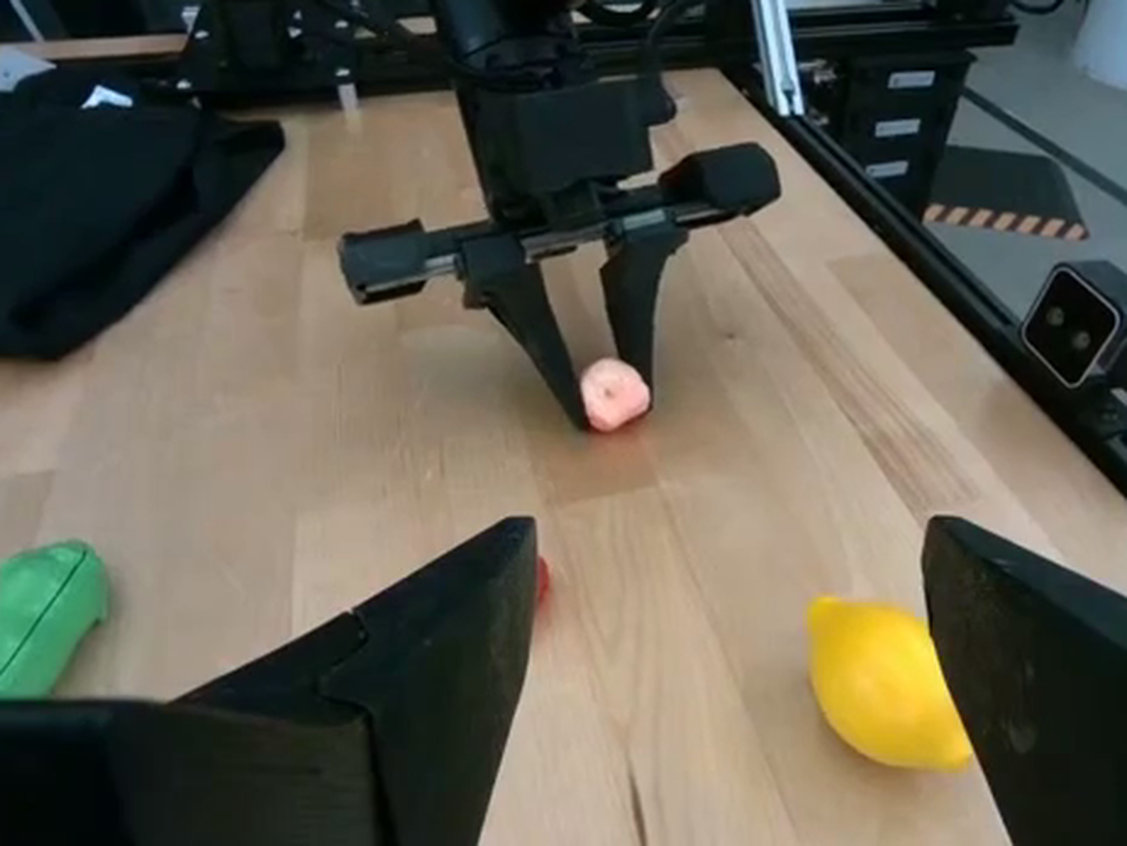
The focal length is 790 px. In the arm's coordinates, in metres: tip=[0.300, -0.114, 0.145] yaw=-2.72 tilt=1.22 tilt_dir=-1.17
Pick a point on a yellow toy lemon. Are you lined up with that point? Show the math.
Yellow toy lemon: pixel (876, 678)
Where the gripper would land, going straight down: below the picture
Gap right in the picture ≈ 0.060 m
Gap up in the picture ≈ 0.053 m
Picture right, in the arm's axes = (cos(yaw), sin(yaw)) = (cos(-2.72), sin(-2.72)) = (-0.912, -0.409)
Picture up, in the arm's axes = (-sin(yaw), cos(yaw)) = (0.409, -0.912)
Move = gap right * picture right + gap up * picture up = 0.060 * (-0.912, -0.409) + 0.053 * (0.409, -0.912) = (-0.033, -0.073) m
Target = tip + move = (0.300, -0.114) + (-0.033, -0.073) = (0.267, -0.187) m
Distance to move = sqrt((-0.033)^2 + (-0.073)^2) = 0.080 m
Lined up (within 0.02 m)? 0.080 >= 0.02, so no
